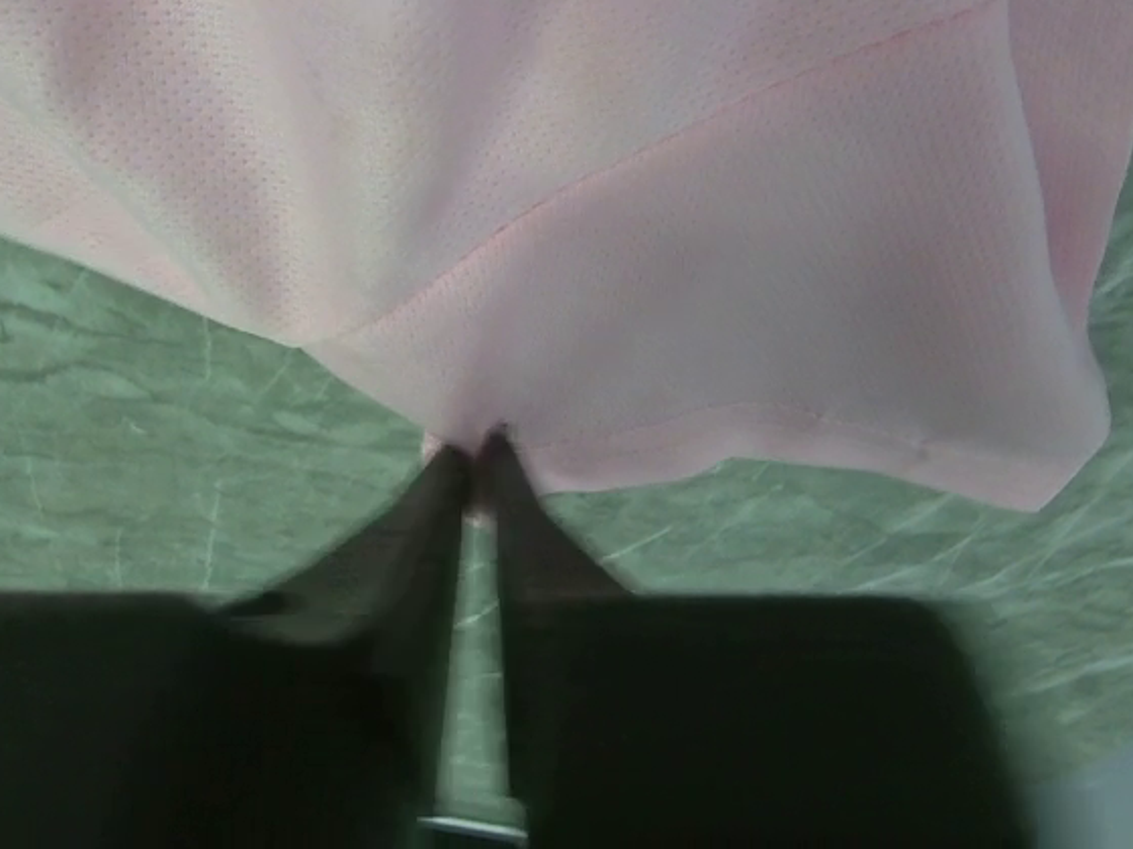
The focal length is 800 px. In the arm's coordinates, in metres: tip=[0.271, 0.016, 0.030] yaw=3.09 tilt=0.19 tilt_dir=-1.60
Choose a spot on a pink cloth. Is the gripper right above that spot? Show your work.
Pink cloth: pixel (672, 176)
Going straight down, the gripper lands at: (479, 411)
Error right in the image ≈ 0.034 m
Error up in the image ≈ 0.048 m
Image right, in the arm's axes = (cos(yaw), sin(yaw)) = (cos(3.09), sin(3.09)) = (-0.999, 0.052)
Image up, in the arm's axes = (-sin(yaw), cos(yaw)) = (-0.052, -0.999)
Move = error right × image right + error up × image up = 0.034 × (-0.999, 0.052) + 0.048 × (-0.052, -0.999) = (-0.036, -0.046) m
Goal = tip + move = (0.271, 0.016) + (-0.036, -0.046) = (0.235, -0.030) m
Distance to move = √((-0.036)² + (-0.046)²) = 0.058 m
Lined up (within 0.02 m)? 0.058 ≥ 0.02, so no
